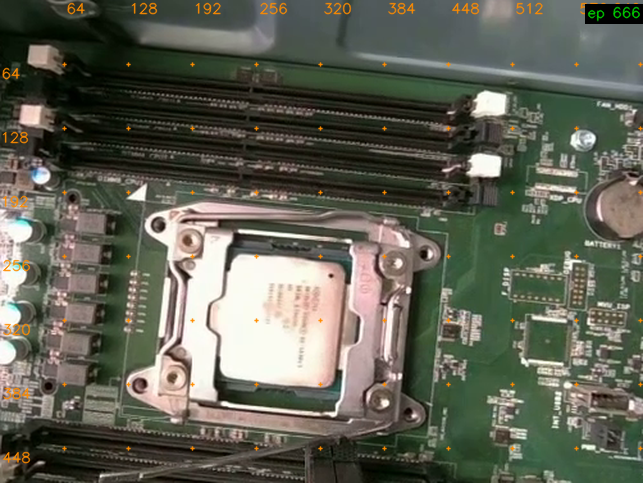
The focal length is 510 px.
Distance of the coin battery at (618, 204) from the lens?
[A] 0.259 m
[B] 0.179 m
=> B
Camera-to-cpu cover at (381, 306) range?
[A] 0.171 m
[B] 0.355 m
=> A
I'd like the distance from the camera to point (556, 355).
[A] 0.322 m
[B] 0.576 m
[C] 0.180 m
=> C
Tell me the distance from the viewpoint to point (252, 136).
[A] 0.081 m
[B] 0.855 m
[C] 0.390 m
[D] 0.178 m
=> D
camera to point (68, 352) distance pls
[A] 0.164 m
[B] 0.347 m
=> A
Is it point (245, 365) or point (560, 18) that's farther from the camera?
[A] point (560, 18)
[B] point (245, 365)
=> B
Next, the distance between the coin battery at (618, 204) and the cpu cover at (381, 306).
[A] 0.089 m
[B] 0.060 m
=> A
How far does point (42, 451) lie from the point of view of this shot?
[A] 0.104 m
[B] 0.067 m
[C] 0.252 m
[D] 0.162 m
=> D
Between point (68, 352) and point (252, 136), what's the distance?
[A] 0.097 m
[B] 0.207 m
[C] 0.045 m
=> A
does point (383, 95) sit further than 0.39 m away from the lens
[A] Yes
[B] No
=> B
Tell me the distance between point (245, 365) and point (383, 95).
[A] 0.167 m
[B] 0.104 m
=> B
